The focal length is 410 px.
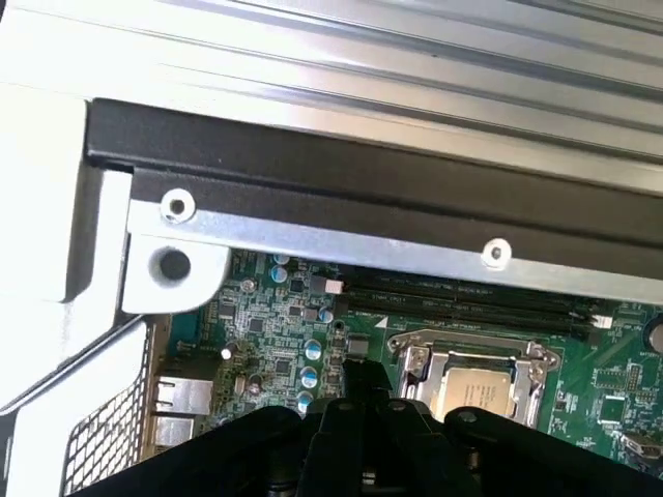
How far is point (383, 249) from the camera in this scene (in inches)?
2.53

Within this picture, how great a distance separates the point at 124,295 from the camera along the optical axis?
62 millimetres

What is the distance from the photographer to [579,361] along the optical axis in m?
0.235

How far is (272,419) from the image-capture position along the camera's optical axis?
9.8cm

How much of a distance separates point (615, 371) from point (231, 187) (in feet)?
0.875

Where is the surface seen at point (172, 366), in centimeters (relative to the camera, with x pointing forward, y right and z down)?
(19.1, -7.5, 5.3)

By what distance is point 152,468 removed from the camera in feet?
0.251

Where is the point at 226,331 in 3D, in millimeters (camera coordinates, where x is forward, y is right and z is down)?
(211, -54, 41)

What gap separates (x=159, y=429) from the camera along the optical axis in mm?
183

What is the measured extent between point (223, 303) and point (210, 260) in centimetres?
15.4

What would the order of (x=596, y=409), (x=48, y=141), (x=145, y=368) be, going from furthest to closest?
1. (x=596, y=409)
2. (x=145, y=368)
3. (x=48, y=141)

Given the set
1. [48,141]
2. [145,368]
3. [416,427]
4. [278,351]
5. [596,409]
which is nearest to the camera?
[48,141]

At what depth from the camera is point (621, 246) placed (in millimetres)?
68

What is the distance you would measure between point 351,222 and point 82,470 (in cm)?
12.4

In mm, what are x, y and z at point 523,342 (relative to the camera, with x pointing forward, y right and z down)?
(227, 108, 50)

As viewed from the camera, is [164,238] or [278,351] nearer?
[164,238]

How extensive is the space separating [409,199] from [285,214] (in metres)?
0.019

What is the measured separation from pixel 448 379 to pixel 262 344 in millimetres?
101

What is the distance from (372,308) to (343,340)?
0.023 metres

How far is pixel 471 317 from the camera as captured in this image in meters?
0.221

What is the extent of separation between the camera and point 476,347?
0.223 m

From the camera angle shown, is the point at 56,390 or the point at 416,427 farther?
the point at 416,427

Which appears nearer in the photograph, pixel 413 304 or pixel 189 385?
pixel 189 385
